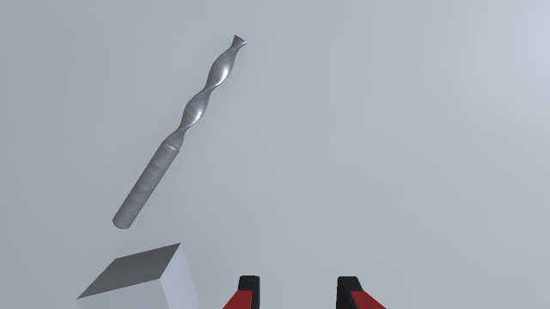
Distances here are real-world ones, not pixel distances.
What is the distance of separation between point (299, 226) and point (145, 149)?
73mm

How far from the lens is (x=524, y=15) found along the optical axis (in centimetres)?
13.1

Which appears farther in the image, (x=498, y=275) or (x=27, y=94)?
(x=498, y=275)

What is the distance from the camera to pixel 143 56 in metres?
0.127

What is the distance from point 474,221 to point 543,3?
95 mm

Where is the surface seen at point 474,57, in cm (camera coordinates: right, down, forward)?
(8.3, -4.0, 13.3)

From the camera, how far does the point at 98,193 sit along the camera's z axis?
13.5 cm

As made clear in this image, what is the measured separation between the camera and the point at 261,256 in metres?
0.142

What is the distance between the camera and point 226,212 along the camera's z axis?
138mm

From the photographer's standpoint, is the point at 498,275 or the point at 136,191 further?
the point at 498,275

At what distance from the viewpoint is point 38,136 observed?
130mm

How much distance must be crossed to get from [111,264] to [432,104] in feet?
0.494

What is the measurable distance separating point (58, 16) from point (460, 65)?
6.36 inches

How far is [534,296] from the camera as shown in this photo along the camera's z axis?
0.151 meters

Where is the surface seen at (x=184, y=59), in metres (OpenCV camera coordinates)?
(-0.036, -0.038, 0.128)

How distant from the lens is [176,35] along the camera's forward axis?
0.415ft
